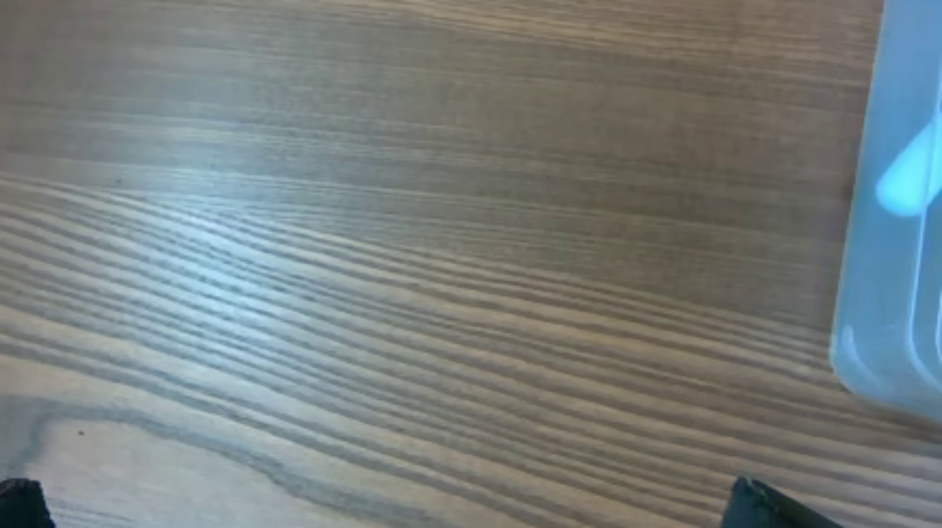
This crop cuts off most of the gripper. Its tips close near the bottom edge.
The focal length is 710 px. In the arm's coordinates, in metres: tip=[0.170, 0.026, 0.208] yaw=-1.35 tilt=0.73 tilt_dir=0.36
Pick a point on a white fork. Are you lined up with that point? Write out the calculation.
White fork: pixel (904, 191)
Going straight down, the gripper lands at: (448, 475)
Offset right in the picture: about 0.206 m
Offset up in the picture: about 0.124 m
Picture right, in the arm's axes = (cos(yaw), sin(yaw)) = (cos(-1.35), sin(-1.35)) = (0.219, -0.976)
Picture up, in the arm's axes = (-sin(yaw), cos(yaw)) = (0.976, 0.219)
Move = offset right * picture right + offset up * picture up = 0.206 * (0.219, -0.976) + 0.124 * (0.976, 0.219) = (0.166, -0.174) m
Target = tip + move = (0.170, 0.026) + (0.166, -0.174) = (0.336, -0.148) m
Length of the move = sqrt(0.166^2 + (-0.174)^2) = 0.240 m
Lined up (within 0.02 m)? 0.240 >= 0.02, so no
